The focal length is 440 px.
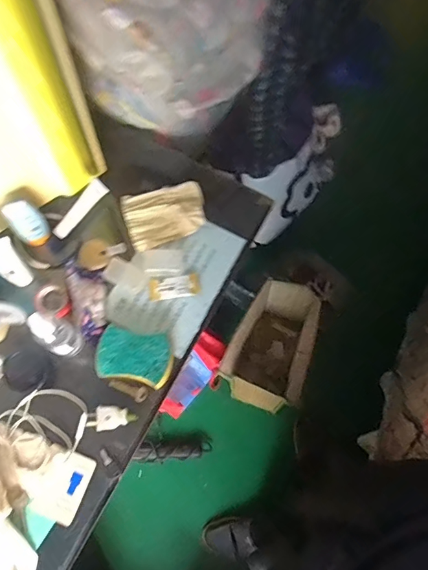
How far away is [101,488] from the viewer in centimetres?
58.5

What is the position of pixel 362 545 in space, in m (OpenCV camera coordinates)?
(0.405, 0.714, 1.184)

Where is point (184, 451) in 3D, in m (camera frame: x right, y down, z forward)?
(-0.093, 0.516, 1.326)

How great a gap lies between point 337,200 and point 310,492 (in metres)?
1.258

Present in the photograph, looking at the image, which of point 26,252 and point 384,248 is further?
point 384,248

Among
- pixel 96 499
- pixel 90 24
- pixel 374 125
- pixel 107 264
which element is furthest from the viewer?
pixel 374 125

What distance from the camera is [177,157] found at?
81.4 cm

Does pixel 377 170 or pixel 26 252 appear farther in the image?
pixel 377 170

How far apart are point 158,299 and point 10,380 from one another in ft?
0.787

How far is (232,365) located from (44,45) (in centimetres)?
88.9

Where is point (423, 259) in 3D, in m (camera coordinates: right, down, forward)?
(0.865, -0.102, 1.900)

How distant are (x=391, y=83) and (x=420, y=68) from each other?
3.95 inches

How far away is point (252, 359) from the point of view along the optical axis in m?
1.398

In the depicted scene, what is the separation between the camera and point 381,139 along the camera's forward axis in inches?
68.94

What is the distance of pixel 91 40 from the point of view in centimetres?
54.6

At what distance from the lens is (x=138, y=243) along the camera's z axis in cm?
69.4

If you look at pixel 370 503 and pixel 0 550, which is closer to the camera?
pixel 0 550

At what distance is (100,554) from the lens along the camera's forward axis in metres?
1.134

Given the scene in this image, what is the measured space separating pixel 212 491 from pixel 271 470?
191mm

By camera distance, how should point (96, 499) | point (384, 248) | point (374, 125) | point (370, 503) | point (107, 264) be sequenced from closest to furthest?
point (96, 499) < point (107, 264) < point (370, 503) < point (374, 125) < point (384, 248)

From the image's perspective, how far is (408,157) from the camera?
1721 mm

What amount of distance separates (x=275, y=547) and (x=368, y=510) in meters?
0.280

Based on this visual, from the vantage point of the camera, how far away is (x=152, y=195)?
711 mm
